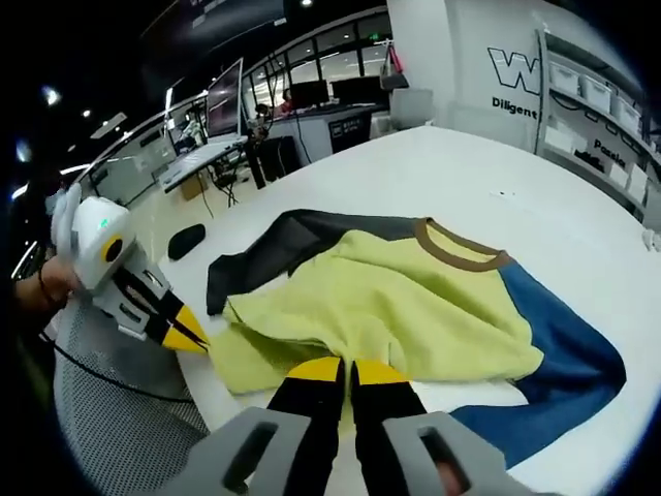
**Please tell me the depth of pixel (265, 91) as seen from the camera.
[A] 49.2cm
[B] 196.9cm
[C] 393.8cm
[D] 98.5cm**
C

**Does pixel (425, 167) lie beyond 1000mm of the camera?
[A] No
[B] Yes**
A

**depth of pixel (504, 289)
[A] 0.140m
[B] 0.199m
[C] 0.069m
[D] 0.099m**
B

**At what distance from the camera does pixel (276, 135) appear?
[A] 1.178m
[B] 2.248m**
B

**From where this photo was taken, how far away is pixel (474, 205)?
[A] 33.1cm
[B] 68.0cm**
A

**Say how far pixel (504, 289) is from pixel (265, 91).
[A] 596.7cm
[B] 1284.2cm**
A

